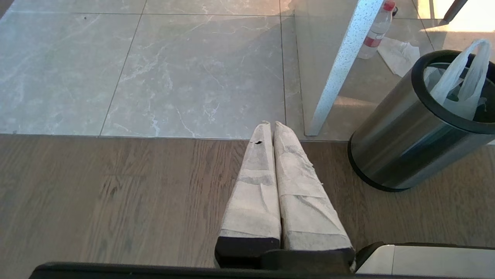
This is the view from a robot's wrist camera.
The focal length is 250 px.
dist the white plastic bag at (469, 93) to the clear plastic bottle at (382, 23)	46.1 cm
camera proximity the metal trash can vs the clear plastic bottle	The metal trash can
